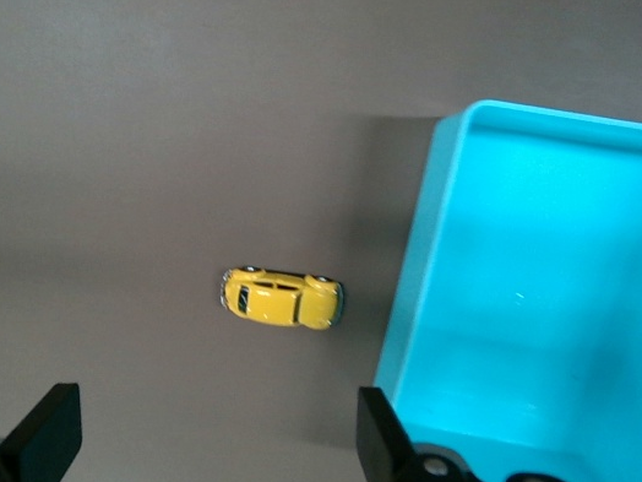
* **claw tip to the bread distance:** No bread visible.
* **car in frame:** Yes.
